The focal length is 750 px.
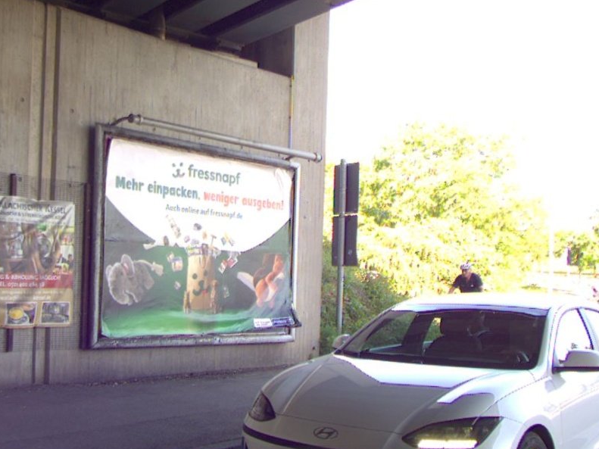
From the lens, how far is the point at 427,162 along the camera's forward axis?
202 feet

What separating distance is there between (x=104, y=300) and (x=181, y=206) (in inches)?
69.0

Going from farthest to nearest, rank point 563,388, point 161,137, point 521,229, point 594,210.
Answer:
point 594,210, point 521,229, point 161,137, point 563,388

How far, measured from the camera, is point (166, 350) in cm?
1003

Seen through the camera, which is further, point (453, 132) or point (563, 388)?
point (453, 132)

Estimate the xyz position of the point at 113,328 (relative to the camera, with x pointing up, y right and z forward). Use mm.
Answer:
(-1262, -2361, 9272)

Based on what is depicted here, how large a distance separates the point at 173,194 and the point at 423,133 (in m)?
57.5

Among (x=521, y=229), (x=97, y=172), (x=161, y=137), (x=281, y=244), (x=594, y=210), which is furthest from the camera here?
(x=594, y=210)

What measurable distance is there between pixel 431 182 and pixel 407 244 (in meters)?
10.2

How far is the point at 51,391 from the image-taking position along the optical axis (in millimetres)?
8093

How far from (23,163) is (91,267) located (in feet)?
4.98

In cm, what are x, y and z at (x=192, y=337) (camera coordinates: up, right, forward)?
(-149, -147, 1023)

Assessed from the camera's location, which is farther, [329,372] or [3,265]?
[3,265]

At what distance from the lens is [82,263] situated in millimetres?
9064

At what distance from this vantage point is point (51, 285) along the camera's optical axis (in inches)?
343

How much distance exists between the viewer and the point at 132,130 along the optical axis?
375 inches

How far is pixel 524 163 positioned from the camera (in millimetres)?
68026

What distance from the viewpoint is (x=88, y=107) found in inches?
364

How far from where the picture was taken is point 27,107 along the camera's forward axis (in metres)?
8.56

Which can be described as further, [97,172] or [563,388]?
[97,172]

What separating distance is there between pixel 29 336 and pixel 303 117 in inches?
231

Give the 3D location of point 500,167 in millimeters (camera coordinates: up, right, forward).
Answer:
(4224, 15538, 63689)

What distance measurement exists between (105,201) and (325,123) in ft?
15.6
